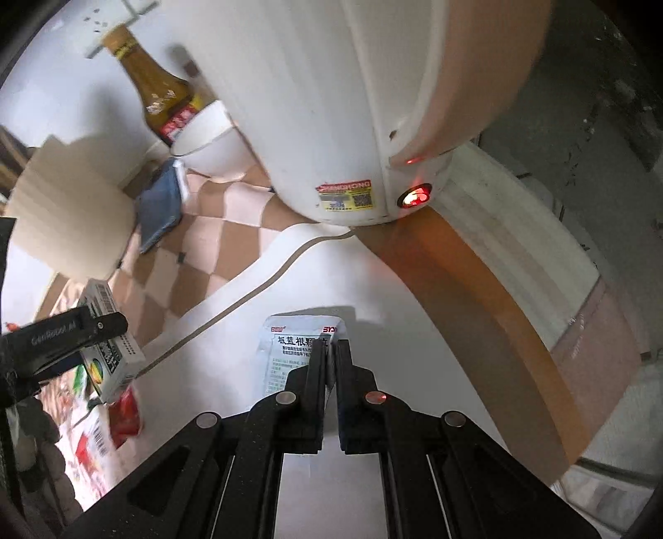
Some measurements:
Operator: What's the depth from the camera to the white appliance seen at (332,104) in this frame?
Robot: 3.0 inches
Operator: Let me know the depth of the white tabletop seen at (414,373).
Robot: 4.7 inches
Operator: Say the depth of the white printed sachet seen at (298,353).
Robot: 5.0 inches
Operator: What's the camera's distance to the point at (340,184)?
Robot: 4.7 inches
